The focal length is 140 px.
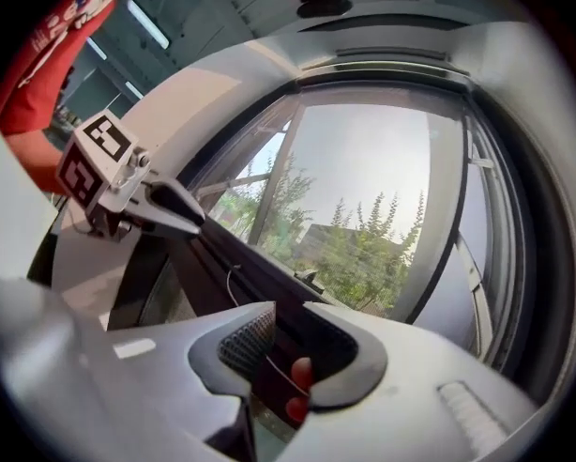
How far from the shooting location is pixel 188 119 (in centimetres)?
29.5

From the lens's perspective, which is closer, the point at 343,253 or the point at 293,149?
the point at 343,253

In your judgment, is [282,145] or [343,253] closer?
[343,253]

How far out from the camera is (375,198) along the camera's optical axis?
407mm

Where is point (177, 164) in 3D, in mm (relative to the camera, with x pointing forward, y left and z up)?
(334, 322, 195)

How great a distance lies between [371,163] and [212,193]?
54.8cm

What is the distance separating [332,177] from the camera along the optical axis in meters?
0.484

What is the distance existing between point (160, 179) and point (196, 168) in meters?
0.259

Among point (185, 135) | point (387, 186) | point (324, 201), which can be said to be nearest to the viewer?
point (185, 135)

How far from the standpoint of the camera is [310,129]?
538 millimetres

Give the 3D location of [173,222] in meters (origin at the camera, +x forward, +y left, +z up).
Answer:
(0.149, 0.143, 0.012)

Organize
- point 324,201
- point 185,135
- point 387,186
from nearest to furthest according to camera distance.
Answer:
point 185,135 → point 387,186 → point 324,201

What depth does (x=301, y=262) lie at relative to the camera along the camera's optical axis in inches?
21.32

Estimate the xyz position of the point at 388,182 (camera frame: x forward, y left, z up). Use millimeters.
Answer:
(384, -319, 154)

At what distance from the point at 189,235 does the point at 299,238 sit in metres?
0.417

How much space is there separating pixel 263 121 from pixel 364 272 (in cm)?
64.5

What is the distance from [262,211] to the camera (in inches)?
24.95

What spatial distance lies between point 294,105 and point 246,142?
0.317 m

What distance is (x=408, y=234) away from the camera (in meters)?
0.349

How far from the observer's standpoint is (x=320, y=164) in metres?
0.510

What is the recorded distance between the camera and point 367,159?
1.379 feet

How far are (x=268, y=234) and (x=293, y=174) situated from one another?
280mm
